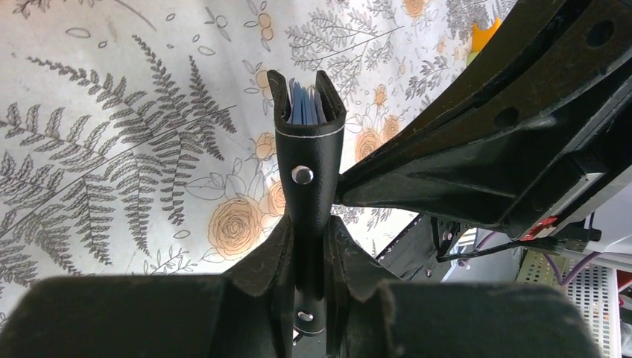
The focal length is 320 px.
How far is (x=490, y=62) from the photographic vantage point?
125mm

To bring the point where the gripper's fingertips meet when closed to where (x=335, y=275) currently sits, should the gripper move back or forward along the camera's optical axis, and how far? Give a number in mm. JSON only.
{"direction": "back", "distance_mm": 70}

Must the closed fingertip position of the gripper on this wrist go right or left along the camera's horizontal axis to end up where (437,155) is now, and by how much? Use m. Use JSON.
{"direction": "right", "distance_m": 0.052}

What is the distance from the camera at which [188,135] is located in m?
0.181

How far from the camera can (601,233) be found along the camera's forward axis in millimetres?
333

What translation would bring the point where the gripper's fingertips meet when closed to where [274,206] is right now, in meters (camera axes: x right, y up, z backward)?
(-0.028, 0.001, -0.081)

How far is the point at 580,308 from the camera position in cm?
64.6

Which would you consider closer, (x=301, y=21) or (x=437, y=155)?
(x=437, y=155)

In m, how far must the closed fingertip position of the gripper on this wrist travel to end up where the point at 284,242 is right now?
0.045

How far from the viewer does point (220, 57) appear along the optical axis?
189 millimetres

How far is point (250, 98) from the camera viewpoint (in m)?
0.206

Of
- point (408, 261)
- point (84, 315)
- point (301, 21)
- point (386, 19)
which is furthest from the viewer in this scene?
point (408, 261)

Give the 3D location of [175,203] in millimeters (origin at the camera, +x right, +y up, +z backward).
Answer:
(-80, -12, -180)

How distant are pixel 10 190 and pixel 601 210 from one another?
482 millimetres

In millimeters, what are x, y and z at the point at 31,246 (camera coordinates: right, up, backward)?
(-124, -28, -138)

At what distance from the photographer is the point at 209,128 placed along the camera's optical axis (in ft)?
0.619

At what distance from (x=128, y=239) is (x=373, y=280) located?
0.469ft

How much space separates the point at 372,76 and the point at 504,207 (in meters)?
0.182

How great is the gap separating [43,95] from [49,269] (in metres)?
0.077

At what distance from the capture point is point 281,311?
0.231 feet

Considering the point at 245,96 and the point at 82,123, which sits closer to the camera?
the point at 82,123

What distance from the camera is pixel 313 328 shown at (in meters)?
0.129

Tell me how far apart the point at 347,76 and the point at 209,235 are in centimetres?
16.8

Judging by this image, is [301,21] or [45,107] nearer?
[45,107]

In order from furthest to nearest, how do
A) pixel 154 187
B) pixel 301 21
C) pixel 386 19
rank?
pixel 386 19
pixel 301 21
pixel 154 187

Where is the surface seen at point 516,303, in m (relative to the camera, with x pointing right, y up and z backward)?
(0.020, -0.012, -0.031)

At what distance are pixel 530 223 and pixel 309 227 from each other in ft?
0.336
